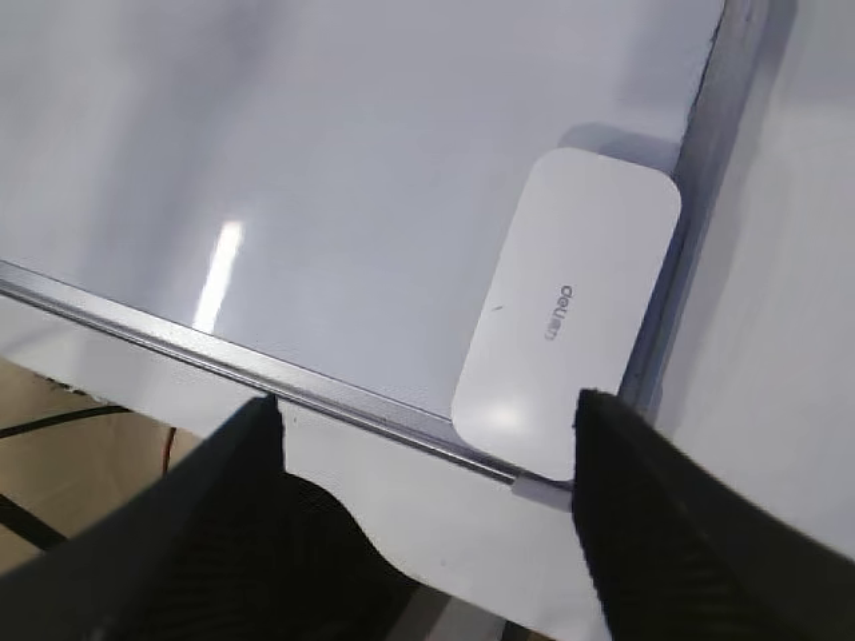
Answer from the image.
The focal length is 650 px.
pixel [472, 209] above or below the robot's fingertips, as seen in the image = above
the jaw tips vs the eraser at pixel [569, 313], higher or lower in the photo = lower
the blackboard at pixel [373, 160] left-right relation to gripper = left
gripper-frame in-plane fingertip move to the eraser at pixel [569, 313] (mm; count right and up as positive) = 59, -38
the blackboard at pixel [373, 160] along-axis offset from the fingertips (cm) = 21.8
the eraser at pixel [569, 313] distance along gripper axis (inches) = 5.0
